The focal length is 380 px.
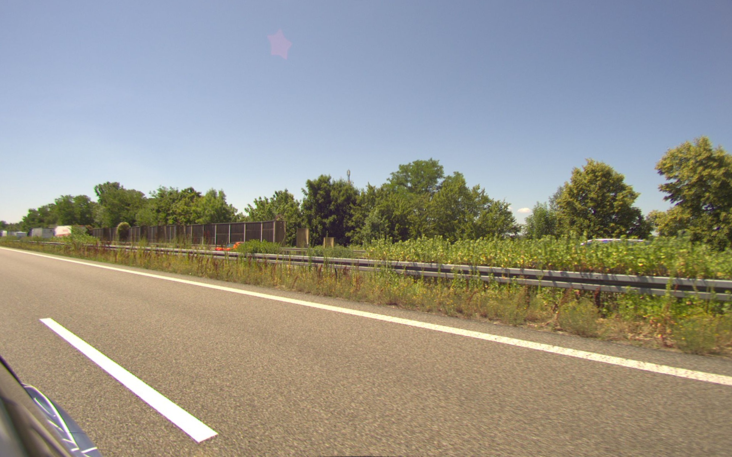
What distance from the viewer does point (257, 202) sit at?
56638 millimetres

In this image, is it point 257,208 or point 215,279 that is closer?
point 215,279

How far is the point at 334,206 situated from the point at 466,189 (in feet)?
52.3

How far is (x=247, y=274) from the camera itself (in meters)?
12.0

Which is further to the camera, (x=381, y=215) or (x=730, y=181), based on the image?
(x=381, y=215)

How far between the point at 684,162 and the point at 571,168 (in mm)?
6549

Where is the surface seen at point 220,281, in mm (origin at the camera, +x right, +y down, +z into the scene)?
(-4332, 1647, 11812)

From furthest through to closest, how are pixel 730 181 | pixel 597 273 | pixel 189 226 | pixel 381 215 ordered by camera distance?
1. pixel 189 226
2. pixel 381 215
3. pixel 730 181
4. pixel 597 273

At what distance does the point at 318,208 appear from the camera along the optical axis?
150ft

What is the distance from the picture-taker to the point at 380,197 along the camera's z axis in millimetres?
43189

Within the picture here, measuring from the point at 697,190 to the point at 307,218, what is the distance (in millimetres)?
35326

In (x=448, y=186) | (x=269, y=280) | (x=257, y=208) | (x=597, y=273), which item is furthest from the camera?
(x=257, y=208)

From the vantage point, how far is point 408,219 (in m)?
37.4

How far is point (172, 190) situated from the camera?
258 ft

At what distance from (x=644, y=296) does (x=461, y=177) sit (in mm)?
43015

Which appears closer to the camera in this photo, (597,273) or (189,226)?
(597,273)

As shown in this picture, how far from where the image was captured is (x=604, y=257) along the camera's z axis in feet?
21.8

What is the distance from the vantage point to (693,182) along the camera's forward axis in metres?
26.3

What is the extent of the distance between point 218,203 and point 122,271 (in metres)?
46.2

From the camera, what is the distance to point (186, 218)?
65186mm

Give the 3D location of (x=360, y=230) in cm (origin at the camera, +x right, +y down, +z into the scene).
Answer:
(-2, 32, 4277)

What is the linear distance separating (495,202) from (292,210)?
80.0 feet

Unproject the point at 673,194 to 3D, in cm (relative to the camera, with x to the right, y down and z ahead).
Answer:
(2097, -211, 2549)
